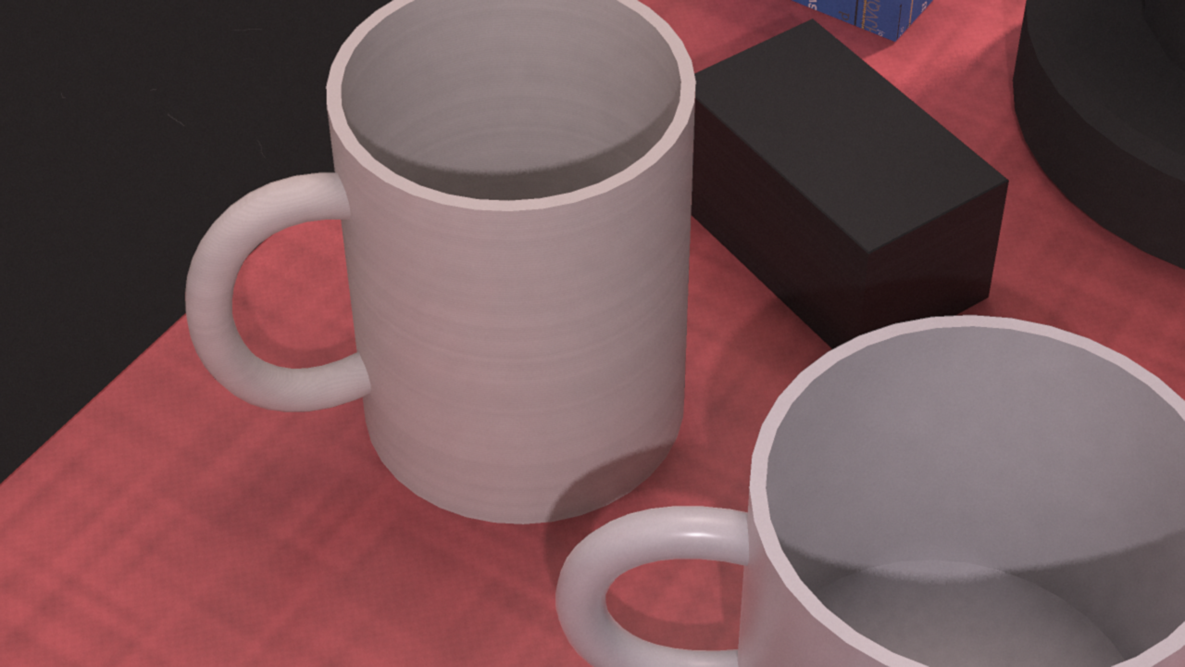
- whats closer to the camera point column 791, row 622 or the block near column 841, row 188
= point column 791, row 622
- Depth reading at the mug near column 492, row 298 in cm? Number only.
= 45.7
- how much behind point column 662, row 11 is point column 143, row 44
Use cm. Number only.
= 142.9
